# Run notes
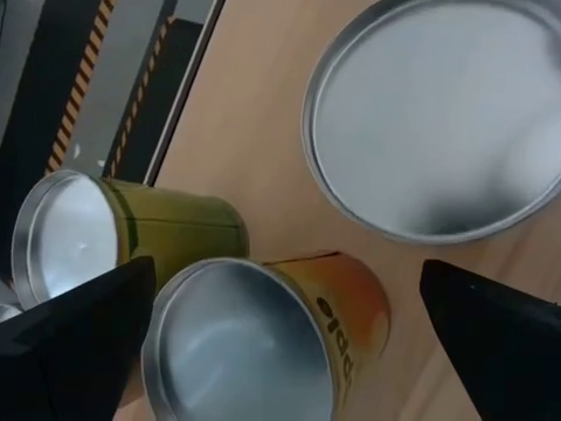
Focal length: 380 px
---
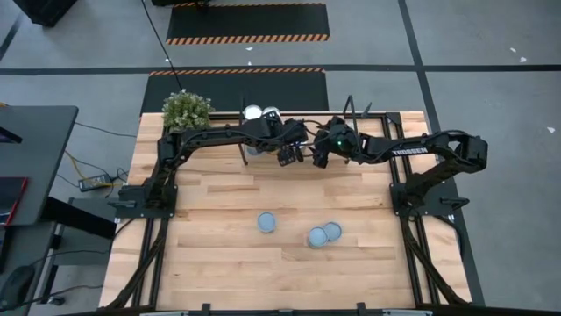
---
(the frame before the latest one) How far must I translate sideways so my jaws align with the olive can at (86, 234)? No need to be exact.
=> Estimate: 8 centimeters to the left.
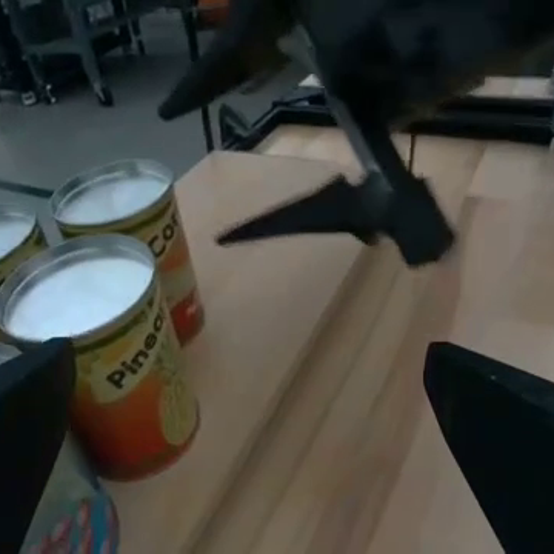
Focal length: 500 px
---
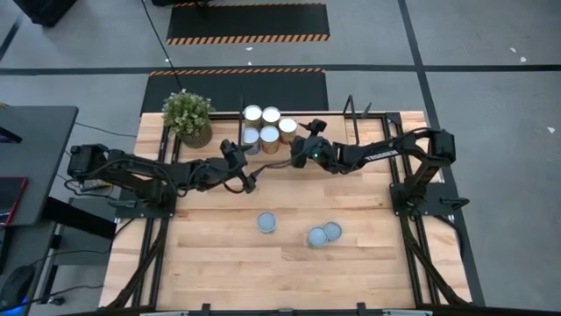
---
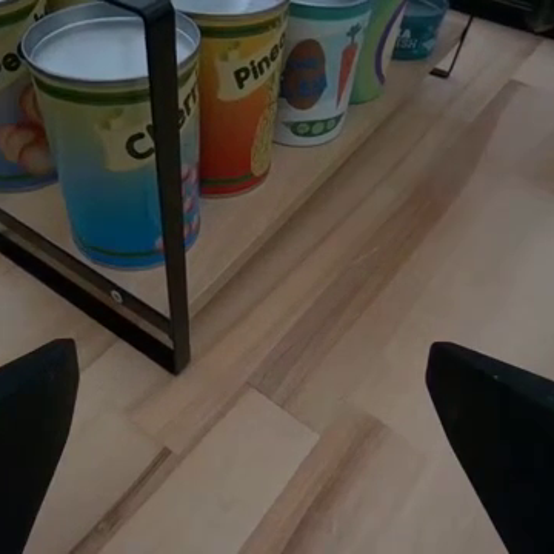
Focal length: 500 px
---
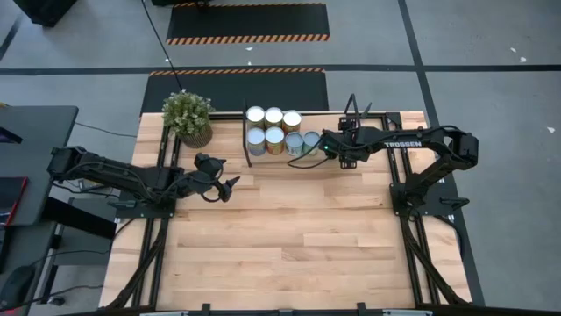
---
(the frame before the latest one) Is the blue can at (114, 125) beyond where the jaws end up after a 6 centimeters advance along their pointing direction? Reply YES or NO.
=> YES
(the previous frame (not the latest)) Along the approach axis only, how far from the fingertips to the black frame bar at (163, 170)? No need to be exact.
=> 7 centimeters or so.
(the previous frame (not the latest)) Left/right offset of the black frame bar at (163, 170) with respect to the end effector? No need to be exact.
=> 3 centimeters to the left, approximately.
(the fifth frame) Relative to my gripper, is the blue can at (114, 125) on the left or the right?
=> Left, I think.
